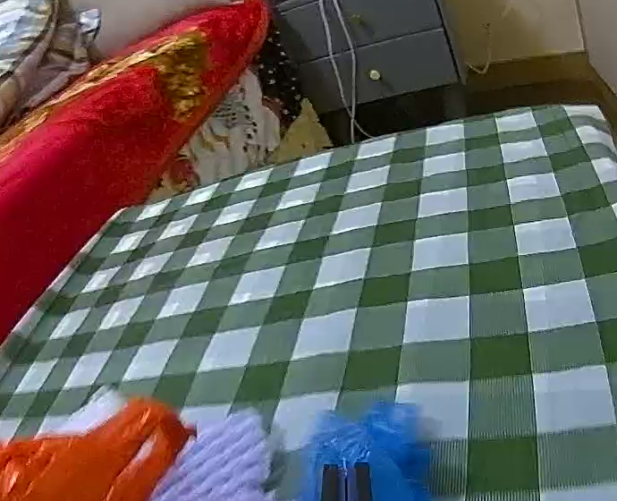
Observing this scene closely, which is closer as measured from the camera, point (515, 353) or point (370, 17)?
point (515, 353)

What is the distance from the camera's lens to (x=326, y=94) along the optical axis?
3.657 ft

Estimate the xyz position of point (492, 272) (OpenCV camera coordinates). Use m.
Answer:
(0.096, 0.010, 0.278)

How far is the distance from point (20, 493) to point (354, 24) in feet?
3.43

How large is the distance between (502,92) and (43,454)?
138.1 centimetres

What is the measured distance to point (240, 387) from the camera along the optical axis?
27.6cm

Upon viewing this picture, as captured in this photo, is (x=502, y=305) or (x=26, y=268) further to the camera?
(x=26, y=268)

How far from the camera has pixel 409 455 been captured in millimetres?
188

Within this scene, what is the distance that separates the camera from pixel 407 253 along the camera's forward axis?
0.32 m

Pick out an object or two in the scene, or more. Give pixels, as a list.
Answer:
- crumpled blue plastic bag (376, 447)

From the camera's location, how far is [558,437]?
18.3 centimetres

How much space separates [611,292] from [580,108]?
233 mm

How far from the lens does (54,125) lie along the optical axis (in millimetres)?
603

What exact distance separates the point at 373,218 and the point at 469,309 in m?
0.12

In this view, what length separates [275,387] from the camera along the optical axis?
26.6cm

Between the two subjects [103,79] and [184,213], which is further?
[103,79]

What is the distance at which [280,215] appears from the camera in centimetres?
42.9

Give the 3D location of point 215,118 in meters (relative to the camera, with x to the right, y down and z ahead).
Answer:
(-0.142, -0.206, 0.826)
